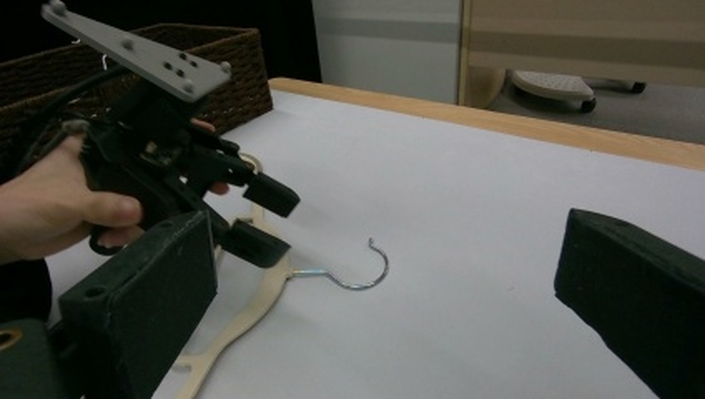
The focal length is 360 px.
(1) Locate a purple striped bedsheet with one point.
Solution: Not found.
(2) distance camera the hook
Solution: 0.276 metres.
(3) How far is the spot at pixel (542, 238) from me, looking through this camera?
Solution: 0.293 metres.
